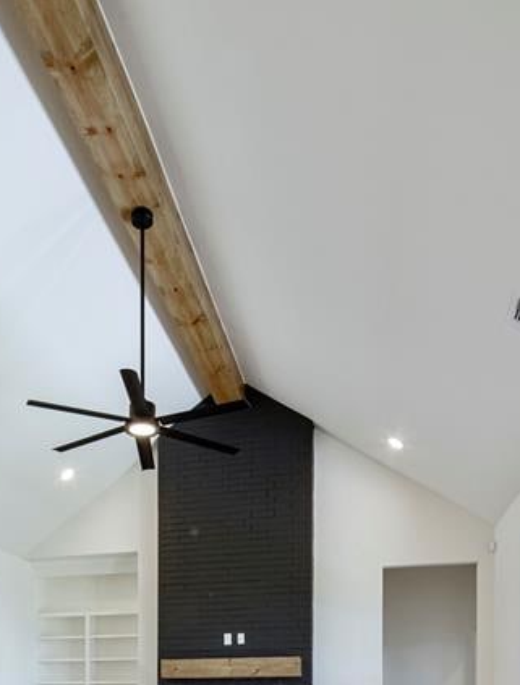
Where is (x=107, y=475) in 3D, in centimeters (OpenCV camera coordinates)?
(-154, 134, 884)

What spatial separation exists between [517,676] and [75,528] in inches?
179

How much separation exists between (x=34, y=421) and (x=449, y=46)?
5.14 m

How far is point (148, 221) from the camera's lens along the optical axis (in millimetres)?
5306

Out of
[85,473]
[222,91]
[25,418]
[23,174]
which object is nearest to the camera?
[222,91]

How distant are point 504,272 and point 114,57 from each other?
1.98 metres

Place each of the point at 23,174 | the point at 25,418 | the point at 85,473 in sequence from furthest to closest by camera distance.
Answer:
the point at 85,473 → the point at 25,418 → the point at 23,174

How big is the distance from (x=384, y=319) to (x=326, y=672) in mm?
4259

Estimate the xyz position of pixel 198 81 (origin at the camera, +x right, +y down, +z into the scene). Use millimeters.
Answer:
(-270, -1109, 3960)

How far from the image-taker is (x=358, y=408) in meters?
7.07

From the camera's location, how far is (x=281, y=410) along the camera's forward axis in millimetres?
8593

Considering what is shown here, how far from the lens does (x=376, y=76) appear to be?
129 inches

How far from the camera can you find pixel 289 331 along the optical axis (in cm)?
636

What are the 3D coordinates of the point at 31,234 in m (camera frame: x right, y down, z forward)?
(-1.34, -0.63, 5.23)

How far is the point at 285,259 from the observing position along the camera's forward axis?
518 cm

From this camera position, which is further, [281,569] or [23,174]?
[281,569]

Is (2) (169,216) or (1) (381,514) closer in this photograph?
(2) (169,216)

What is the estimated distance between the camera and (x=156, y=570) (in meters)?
8.58

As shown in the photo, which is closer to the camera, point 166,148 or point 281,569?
point 166,148

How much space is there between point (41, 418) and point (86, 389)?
1.45 feet

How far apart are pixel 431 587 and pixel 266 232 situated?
532 centimetres

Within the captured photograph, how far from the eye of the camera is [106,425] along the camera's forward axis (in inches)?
305

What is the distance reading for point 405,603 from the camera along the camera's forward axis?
8983 millimetres
